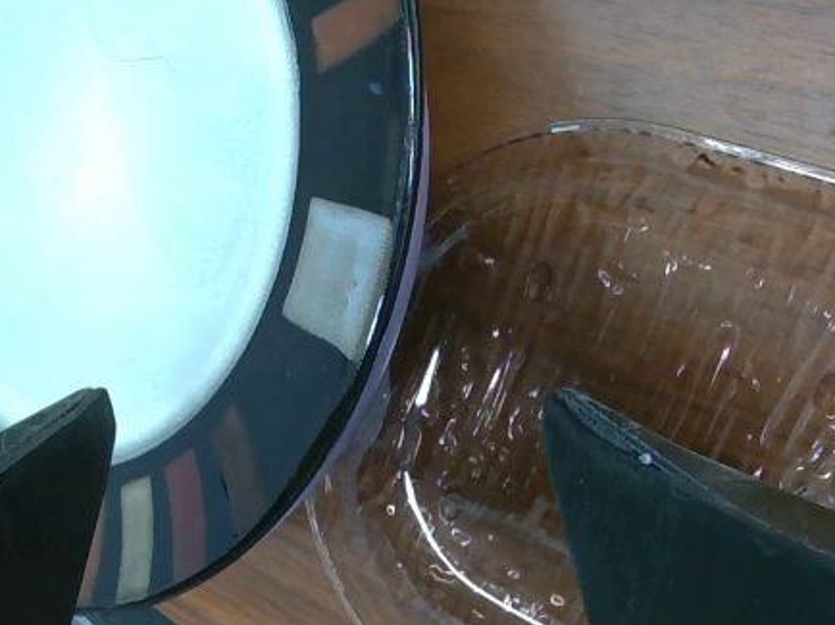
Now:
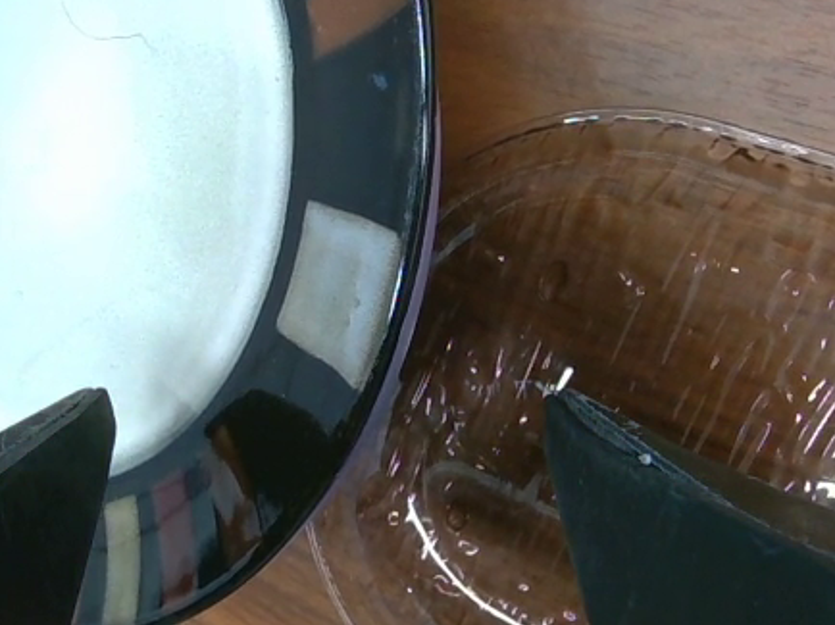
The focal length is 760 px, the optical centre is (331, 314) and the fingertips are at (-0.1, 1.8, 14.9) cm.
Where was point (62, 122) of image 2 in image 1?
[88, 137]
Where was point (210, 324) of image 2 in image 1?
[221, 315]
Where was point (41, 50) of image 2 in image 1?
[70, 73]
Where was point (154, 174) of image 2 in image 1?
[172, 181]
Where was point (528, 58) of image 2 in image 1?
[512, 79]
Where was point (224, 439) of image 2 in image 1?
[233, 419]
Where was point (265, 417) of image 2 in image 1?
[271, 396]
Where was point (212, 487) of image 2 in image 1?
[222, 465]
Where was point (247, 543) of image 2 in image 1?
[253, 511]
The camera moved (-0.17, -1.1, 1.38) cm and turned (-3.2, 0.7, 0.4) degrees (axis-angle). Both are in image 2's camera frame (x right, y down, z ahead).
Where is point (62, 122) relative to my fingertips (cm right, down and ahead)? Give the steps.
In image 1: (88, 137)
Lens distortion: small
Without the rotation = (88, 137) rotated by (3.2, -0.7, -0.4) degrees = (73, 93)
Disparity in y = 93 − 122 = -29 px
Pixels from centre = 93 − 314 = -221 px
Depth = (focal length × move down − pixels from centre × move ahead) ÷ disparity = (760 × (-1.1) − (-221) × 1.38) ÷ (-29) = (-836 − (-304.98)) ÷ (-29) = -531.02 ÷ (-29) = 18.3 cm
Right of the camera = (x − centre x) × depth ÷ focal length = (62 − 331) × 18.3 ÷ 760 = -6.5 cm
Down from the camera = (y − centre y) × depth ÷ focal length = (122 − 314) × 18.3 ÷ 760 = -4.6 cm
From the fingertips = (right, down, depth) − fingertips = (-6.5, -4.6, 18.3) − (-0.1, 1.8, 14.9) = (-6.4, -6.4, 3.4) cm
Would closing now pinch that exact spot? no
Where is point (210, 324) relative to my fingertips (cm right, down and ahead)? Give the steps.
In image 1: (221, 315)
Lens distortion: small
Without the rotation = (221, 315) rotated by (3.2, -0.7, -0.4) degrees = (211, 273)
Disparity in y = 273 − 324 = -51 px
Pixels from centre = 273 − 314 = -41 px
Depth = (focal length × move down − pixels from centre × move ahead) ÷ disparity = (760 × (-1.1) − (-41) × 1.38) ÷ (-51) = (-836 − (-56.58)) ÷ (-51) = -779.42 ÷ (-51) = 15.3 cm
Right of the camera = (x − centre x) × depth ÷ focal length = (210 − 331) × 15.3 ÷ 760 = -2.4 cm
Down from the camera = (y − centre y) × depth ÷ focal length = (324 − 314) × 15.3 ÷ 760 = 0.2 cm
From the fingertips = (right, down, depth) − fingertips = (-2.4, 0.2, 15.3) − (-0.1, 1.8, 14.9) = (-2.3, -1.6, 0.4) cm
Would closing now pinch that exact spot? maybe
